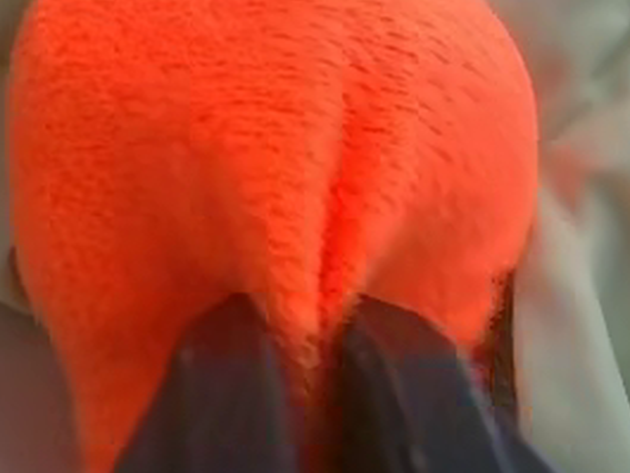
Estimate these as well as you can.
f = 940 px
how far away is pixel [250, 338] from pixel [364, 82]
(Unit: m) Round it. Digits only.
0.03
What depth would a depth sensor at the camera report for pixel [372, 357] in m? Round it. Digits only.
0.08
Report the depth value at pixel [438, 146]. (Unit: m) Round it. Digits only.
0.10
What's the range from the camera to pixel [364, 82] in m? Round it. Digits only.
0.10
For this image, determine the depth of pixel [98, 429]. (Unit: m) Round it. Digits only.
0.10
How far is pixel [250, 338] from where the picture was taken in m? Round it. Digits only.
0.08
